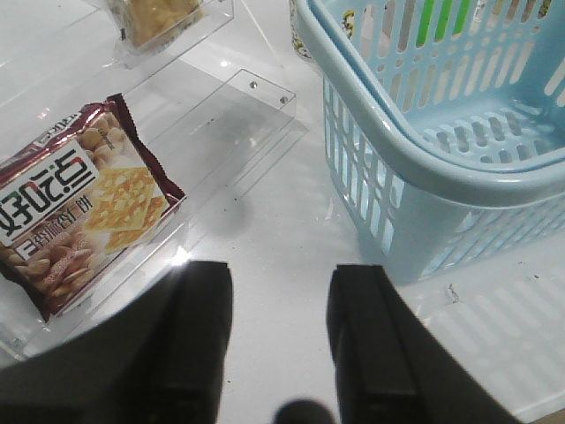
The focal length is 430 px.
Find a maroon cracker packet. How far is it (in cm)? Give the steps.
Location: (86, 193)
Opposite edges: (31, 142), (115, 257)
Span in the image = sqrt((115 - 31)^2 + (257 - 142)^2) = 142 px
True span: about 11.0 cm
Depth = focal length * true span / span in the image = 430 * 11.0 / 142 = 33.3 cm
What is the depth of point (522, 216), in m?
0.304
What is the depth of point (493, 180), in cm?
20.4
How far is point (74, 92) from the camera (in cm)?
52.9
